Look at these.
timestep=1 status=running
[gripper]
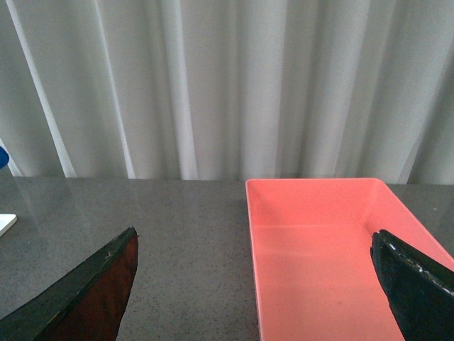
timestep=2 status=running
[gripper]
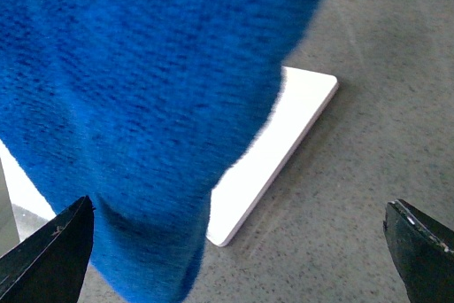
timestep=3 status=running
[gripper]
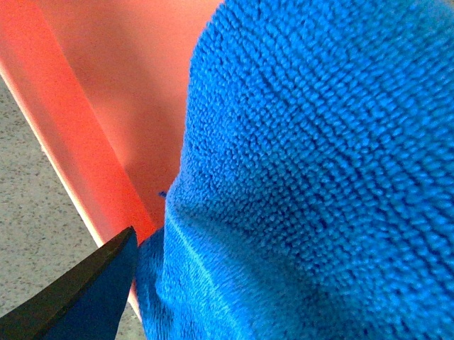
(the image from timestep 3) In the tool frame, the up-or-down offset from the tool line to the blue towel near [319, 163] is 3.9 centimeters up.
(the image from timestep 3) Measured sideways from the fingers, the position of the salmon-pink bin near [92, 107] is 12.7 centimeters to the left.
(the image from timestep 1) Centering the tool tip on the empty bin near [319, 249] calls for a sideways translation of 15.3 centimeters to the right.
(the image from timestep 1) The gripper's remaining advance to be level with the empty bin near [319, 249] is 28.6 centimeters.
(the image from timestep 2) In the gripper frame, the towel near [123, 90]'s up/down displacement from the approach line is 4.0 centimeters up.
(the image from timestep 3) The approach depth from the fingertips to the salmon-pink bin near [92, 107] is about 16.6 centimeters.
